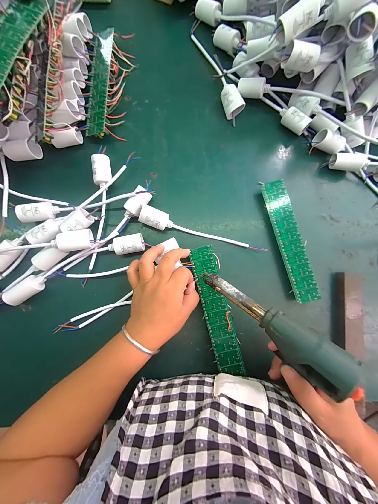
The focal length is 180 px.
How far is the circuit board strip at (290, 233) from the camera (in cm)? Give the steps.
Edge pixels: (271, 182), (309, 301)
Physical size ≈ 21.0 cm
Size in the image = sqrt((309 - 271)^2 + (301 - 182)^2) = 125 px
Distance = focal length * physical size / size in the image = 180 * 21.0 / 125 = 30.2 cm
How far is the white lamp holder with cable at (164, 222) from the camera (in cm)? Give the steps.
Edge pixels: (143, 205), (264, 250)
Physical size ≈ 21.0 cm
Size in the image = sqrt((264 - 143)^2 + (250 - 205)^2) = 129 px
Distance = focal length * physical size / size in the image = 180 * 21.0 / 129 = 29.3 cm
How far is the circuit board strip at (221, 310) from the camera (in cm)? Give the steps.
Edge pixels: (200, 247), (233, 374)
Physical size ≈ 20.5 cm
Size in the image = sqrt((233 - 200)^2 + (374 - 247)^2) = 131 px
Distance = focal length * physical size / size in the image = 180 * 20.5 / 131 = 28.2 cm
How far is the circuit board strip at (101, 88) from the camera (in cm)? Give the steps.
Edge pixels: (104, 30), (95, 136)
Physical size ≈ 18.4 cm
Size in the image = sqrt((104 - 95)^2 + (136 - 30)^2) = 106 px
Distance = focal length * physical size / size in the image = 180 * 18.4 / 106 = 31.2 cm
